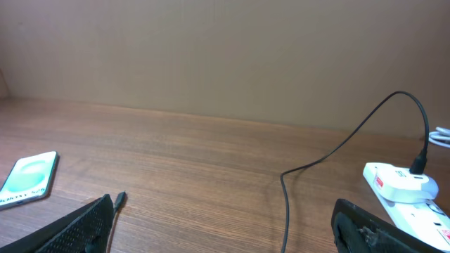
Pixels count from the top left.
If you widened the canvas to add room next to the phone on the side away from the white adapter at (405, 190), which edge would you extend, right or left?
left

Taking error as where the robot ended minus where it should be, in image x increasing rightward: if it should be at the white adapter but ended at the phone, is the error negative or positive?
negative

